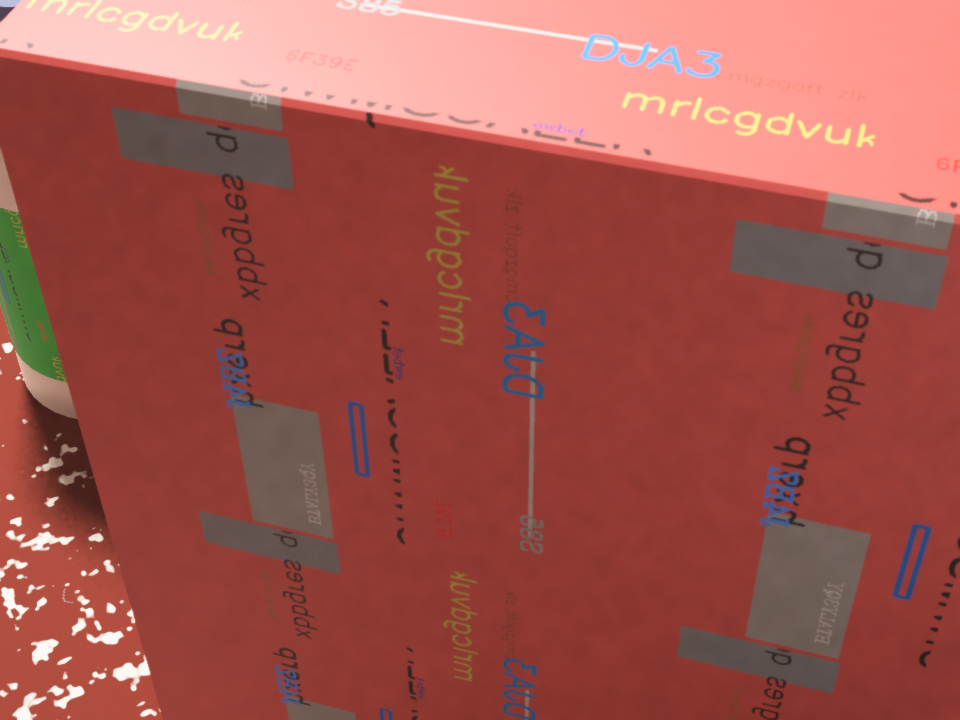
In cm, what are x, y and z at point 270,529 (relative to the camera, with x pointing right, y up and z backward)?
(-3.5, -2.8, -26.1)

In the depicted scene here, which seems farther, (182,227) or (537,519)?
(537,519)

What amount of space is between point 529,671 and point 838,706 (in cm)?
5.2

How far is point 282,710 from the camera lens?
302mm

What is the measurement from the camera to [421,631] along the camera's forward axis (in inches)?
10.58

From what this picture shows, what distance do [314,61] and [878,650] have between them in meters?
0.12

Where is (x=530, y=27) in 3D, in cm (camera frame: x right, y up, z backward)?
(0.7, 4.4, -20.7)

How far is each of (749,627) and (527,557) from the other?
0.04 metres

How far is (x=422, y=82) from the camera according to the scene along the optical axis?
19.8 centimetres

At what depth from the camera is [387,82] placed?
0.20 m

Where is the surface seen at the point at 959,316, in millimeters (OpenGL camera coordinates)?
(58, 5, -187)

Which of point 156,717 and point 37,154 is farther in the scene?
point 156,717

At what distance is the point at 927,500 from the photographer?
21.0cm

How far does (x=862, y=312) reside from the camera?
191 mm

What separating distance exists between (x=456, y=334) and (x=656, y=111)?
43mm

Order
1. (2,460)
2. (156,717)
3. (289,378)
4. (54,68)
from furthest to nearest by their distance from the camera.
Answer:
(2,460), (156,717), (289,378), (54,68)

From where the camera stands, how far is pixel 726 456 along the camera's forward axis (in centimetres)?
21.6

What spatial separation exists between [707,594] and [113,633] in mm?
200

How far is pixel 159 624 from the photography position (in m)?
0.29

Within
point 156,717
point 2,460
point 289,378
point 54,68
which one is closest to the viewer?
point 54,68

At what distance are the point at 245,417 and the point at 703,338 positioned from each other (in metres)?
0.08

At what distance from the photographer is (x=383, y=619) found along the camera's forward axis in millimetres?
270

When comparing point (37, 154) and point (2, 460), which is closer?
point (37, 154)
